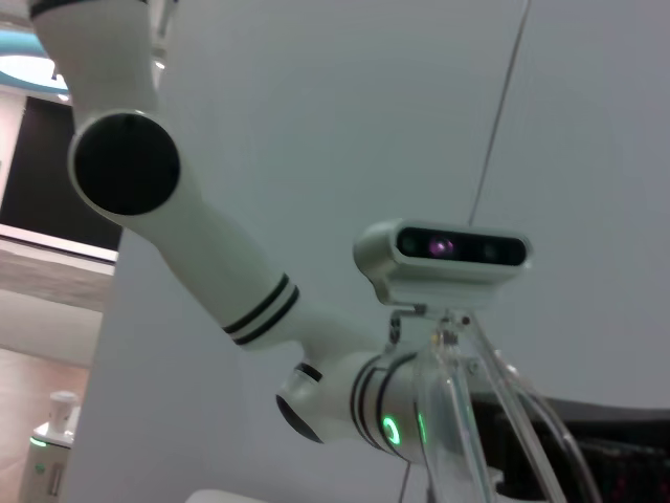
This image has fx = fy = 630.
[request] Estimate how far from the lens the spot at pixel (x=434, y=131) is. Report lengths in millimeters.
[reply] approx. 698 mm
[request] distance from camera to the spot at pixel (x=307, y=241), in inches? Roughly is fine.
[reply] approx. 28 in
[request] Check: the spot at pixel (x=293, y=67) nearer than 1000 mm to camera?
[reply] yep
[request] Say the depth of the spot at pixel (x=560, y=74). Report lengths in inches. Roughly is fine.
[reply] approx. 27 in
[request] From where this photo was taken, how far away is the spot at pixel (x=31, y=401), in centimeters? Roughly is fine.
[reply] approx. 272 cm
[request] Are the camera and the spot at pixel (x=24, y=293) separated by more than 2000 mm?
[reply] yep
